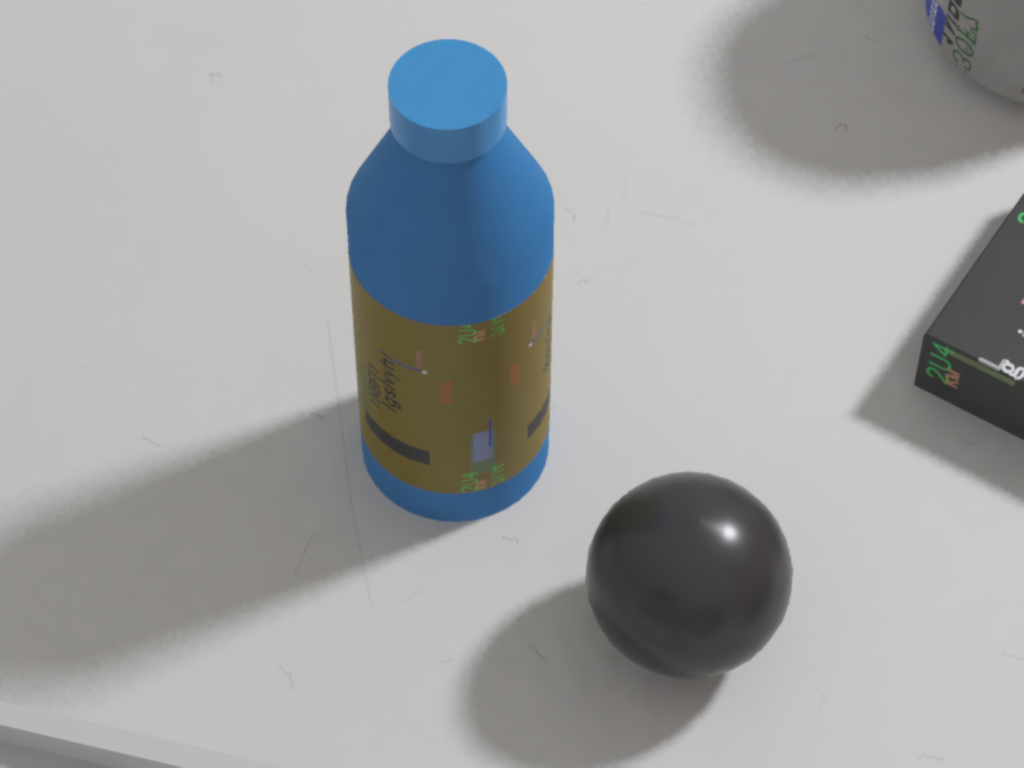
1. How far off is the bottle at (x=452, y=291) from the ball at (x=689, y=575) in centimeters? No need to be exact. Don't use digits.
Ten centimetres.
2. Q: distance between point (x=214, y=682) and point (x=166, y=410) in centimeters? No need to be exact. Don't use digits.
Nine centimetres.
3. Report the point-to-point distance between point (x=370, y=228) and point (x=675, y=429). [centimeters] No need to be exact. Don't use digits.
Fifteen centimetres.
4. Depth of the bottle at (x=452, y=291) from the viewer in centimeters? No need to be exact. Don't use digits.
Seventy-seven centimetres.
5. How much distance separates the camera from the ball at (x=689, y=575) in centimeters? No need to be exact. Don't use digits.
Seventy-nine centimetres.
